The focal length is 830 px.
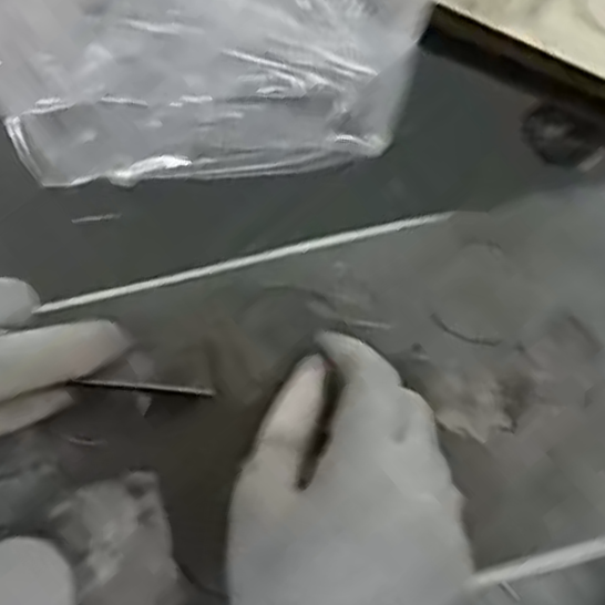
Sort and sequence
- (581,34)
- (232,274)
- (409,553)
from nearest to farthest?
(409,553)
(232,274)
(581,34)

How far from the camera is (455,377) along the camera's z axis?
1.146 feet

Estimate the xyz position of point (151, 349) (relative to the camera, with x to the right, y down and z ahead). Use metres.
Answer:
(-0.061, 0.019, 0.333)

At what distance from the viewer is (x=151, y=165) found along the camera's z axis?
0.421 metres

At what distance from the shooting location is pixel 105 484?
1.065 ft

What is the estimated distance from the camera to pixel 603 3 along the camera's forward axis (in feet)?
1.378

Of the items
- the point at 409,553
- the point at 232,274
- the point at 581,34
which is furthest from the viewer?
the point at 581,34

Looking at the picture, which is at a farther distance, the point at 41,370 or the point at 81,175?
the point at 81,175

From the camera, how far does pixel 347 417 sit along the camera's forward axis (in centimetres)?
29.1

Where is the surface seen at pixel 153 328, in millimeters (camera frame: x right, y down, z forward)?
(-62, 11, 343)

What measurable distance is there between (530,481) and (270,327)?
0.123m

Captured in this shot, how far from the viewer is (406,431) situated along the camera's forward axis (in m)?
0.292

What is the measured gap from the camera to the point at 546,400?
0.344 meters

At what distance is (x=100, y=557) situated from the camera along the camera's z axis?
1.034 ft

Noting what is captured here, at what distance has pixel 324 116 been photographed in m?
0.426

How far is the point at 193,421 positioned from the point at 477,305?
130mm

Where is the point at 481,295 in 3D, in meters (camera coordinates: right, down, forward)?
(0.077, -0.003, 0.359)

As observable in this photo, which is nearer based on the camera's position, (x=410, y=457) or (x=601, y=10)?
(x=410, y=457)

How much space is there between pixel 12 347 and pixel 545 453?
210 mm

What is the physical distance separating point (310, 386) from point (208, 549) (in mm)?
77

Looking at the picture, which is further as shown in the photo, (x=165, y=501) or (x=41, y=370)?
(x=165, y=501)

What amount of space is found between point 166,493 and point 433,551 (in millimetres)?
111
